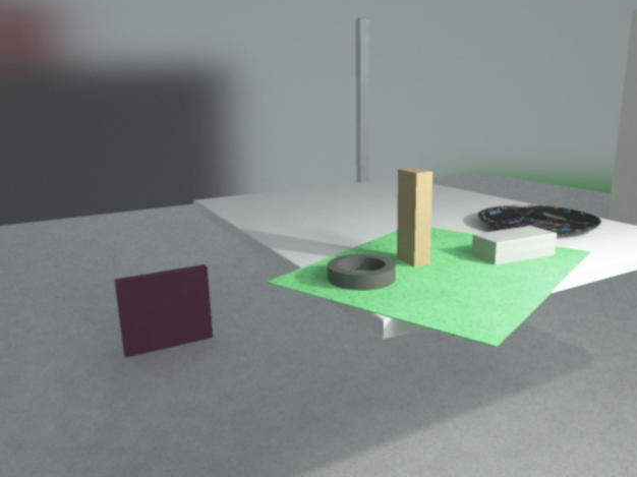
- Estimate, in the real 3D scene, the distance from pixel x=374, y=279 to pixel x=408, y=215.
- 15.2 centimetres
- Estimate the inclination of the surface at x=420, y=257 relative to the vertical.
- 0 degrees
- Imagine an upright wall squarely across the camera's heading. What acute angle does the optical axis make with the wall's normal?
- 15 degrees
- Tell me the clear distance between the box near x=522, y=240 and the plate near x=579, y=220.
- 4.9 centimetres
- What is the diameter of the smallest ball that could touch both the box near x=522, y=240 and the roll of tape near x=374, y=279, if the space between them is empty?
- 17.3 centimetres
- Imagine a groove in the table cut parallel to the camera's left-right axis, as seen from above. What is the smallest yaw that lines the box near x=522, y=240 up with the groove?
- 23 degrees
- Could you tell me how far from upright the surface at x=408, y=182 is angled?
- 0 degrees
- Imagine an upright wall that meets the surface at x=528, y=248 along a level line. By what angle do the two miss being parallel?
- 0 degrees
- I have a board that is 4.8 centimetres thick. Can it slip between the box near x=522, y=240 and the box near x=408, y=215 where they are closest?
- yes
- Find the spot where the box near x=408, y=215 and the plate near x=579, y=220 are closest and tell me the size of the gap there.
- 23.8 centimetres
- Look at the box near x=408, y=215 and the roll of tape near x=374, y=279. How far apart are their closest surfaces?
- 5.0 centimetres
